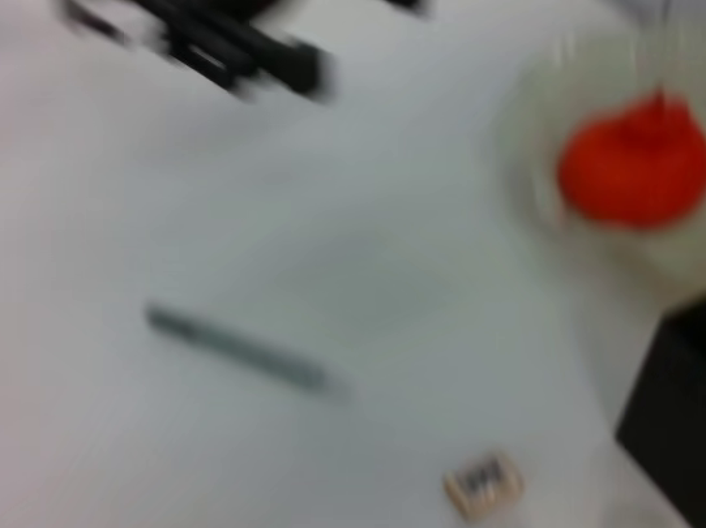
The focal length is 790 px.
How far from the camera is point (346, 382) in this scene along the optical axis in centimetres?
43.4

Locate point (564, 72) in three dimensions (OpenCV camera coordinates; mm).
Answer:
(139, -126, 520)

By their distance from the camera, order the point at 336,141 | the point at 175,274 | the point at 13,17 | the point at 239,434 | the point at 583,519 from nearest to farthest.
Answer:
the point at 583,519 → the point at 239,434 → the point at 175,274 → the point at 336,141 → the point at 13,17

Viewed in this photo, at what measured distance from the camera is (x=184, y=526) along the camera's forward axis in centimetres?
38.8

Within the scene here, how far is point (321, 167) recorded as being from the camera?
22.00 inches

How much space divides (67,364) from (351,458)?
0.178 metres

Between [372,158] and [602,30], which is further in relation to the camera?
[602,30]

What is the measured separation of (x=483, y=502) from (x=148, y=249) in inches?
10.77

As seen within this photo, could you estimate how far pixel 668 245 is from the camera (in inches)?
18.61

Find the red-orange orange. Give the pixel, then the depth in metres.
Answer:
(636,164), 0.450 metres

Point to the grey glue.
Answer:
(238, 351)

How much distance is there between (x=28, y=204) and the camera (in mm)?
561

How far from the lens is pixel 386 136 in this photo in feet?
1.886

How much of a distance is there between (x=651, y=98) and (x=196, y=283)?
296 millimetres

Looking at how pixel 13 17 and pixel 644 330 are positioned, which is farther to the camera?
pixel 13 17

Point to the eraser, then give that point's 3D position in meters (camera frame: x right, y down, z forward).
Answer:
(484, 484), at (0.063, 0.106, 0.377)

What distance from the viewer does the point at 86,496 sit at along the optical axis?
1.325 feet

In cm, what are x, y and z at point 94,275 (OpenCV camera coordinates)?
(-16.3, 0.8, 50.8)

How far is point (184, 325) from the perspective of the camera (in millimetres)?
471

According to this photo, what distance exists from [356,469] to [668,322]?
0.564 feet
